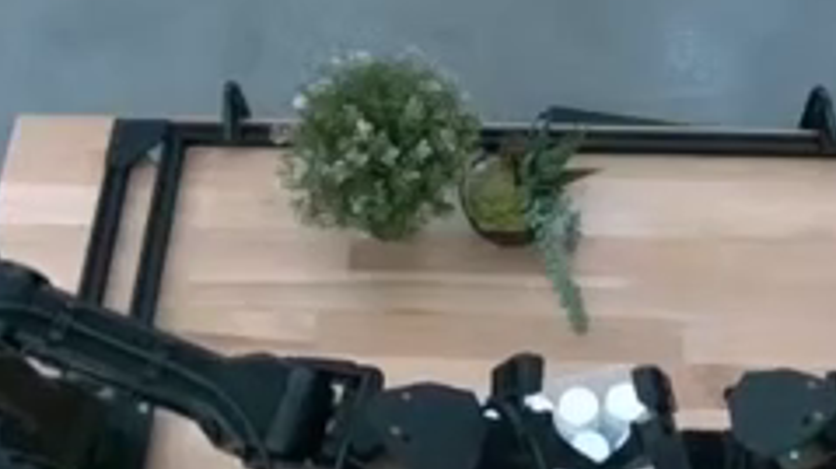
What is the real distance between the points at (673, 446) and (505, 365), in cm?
13.9
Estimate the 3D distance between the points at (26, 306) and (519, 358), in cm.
33.1
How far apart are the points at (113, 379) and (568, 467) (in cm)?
33.1
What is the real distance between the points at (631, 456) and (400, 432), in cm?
24.0
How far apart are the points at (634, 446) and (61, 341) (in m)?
0.412
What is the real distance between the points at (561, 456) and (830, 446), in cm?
19.4
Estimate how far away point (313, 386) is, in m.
0.737
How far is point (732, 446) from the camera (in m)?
0.830
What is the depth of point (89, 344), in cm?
68.1
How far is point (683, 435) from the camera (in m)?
0.791
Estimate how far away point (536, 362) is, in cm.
81.9
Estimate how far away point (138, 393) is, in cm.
70.3
